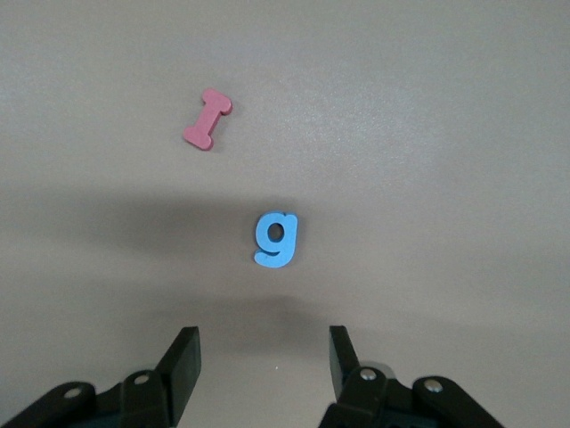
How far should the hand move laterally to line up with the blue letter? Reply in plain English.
That's 0.5 cm right.
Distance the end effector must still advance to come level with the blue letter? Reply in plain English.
4.3 cm from the fingertips.
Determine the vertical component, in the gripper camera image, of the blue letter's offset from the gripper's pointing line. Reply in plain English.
3.3 cm up.
